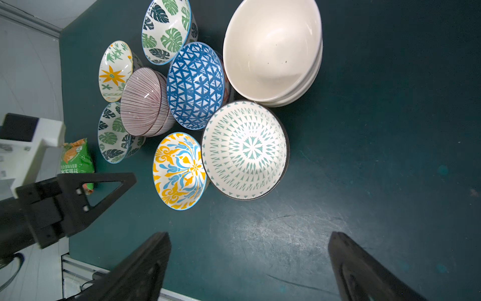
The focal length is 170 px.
Is the gripper currently to the right of the leaf bowl at (169, 26), so that it must move left? (Y/N) Y
From this vantage point, how far off is the blue bowl at (196, 79)? Roughly is fine. 30 cm
If the gripper were to line up with the top cream bowl at (271, 42), would it shift left or right? right
What translation, sideways and vertical only, points the jaws at the blue bowl at (196, 79)? Roughly is fine. 9 cm to the left, 5 cm up
How far is the leaf bowl at (169, 26) from me, looking through this camera? Roughly is fine. 34 cm
